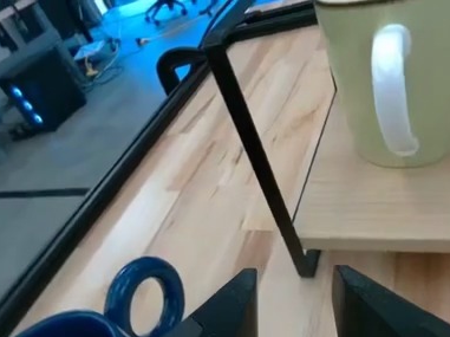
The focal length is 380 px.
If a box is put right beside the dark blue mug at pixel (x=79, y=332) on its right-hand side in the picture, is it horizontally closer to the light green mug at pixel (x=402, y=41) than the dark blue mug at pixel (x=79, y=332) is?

yes

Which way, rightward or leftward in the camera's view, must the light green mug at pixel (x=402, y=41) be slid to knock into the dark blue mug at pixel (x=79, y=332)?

leftward

